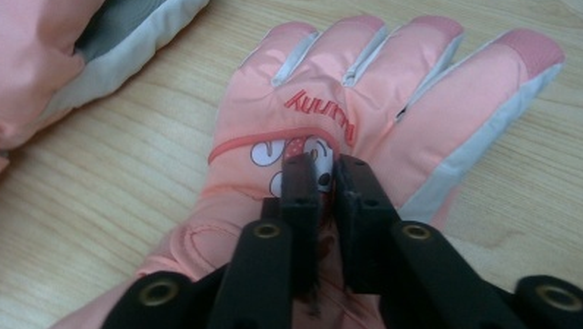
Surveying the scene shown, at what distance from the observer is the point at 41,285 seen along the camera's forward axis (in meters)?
0.11

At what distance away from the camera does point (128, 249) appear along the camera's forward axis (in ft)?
0.40

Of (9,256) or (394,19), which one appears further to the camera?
(394,19)

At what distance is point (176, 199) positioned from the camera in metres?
0.13

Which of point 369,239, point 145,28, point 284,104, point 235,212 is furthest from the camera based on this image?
point 145,28

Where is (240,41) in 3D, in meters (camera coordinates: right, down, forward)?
(-0.027, -0.066, 0.171)

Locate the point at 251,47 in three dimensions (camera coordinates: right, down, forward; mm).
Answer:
(-21, -62, 170)

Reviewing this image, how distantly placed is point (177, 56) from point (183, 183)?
71mm

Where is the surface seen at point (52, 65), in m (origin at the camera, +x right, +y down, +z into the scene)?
(-0.086, -0.036, 0.113)

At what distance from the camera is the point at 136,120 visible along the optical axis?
0.475 ft

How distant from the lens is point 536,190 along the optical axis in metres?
0.15

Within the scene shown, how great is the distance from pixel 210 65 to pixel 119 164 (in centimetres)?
6.6

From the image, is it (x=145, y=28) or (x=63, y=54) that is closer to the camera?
(x=63, y=54)

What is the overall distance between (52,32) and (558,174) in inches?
8.77

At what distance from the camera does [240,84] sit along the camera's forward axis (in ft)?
0.44

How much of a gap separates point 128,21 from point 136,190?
74mm

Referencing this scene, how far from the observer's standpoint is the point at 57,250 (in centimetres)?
11.8

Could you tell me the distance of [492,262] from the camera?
0.431 feet

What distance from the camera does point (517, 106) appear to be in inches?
3.98

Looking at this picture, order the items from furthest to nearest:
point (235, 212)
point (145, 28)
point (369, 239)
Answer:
point (145, 28)
point (235, 212)
point (369, 239)

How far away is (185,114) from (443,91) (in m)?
0.11

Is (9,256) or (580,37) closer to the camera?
(9,256)
